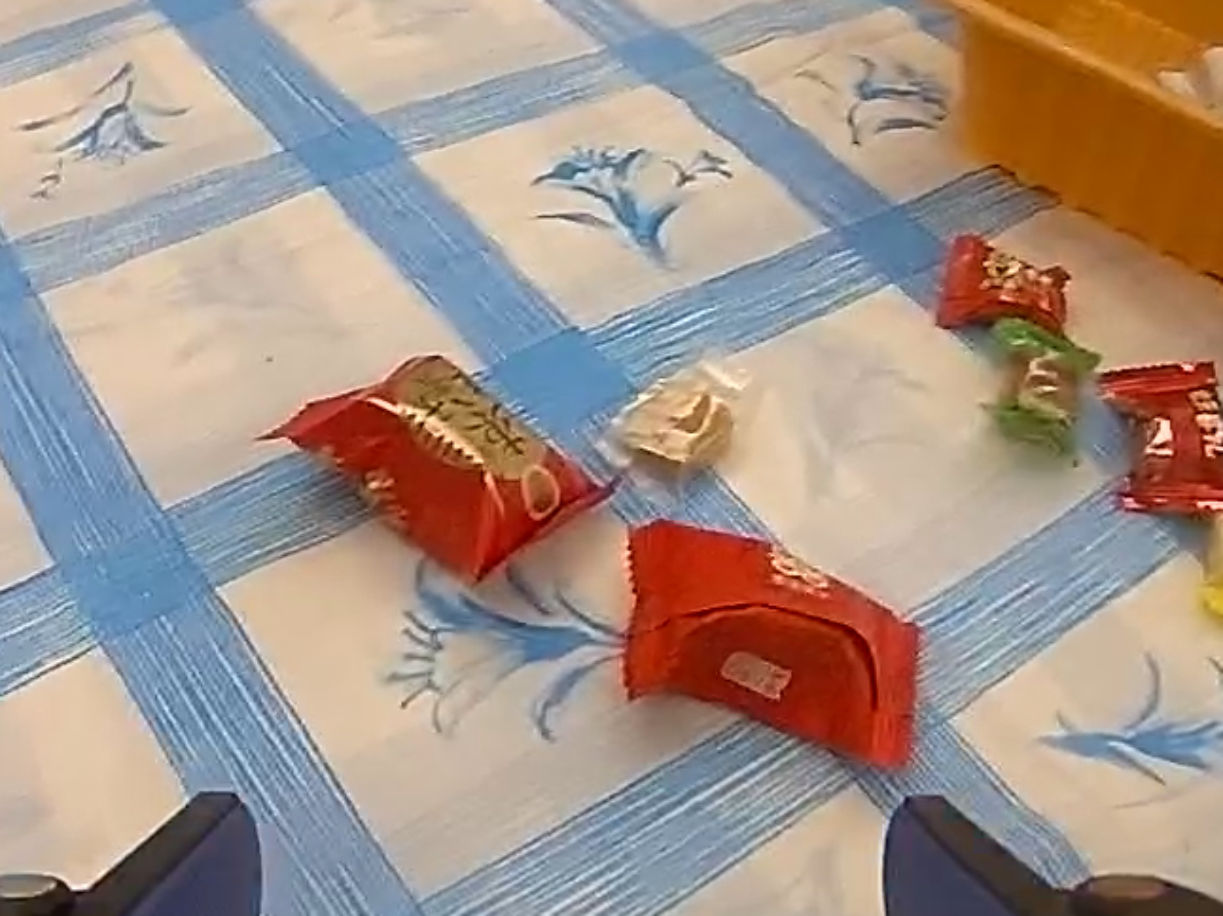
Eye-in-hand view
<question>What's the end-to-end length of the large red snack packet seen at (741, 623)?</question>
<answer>approximately 6.4cm</answer>
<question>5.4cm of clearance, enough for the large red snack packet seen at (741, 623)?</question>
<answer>yep</answer>
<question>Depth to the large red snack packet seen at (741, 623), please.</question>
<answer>approximately 28.0cm</answer>
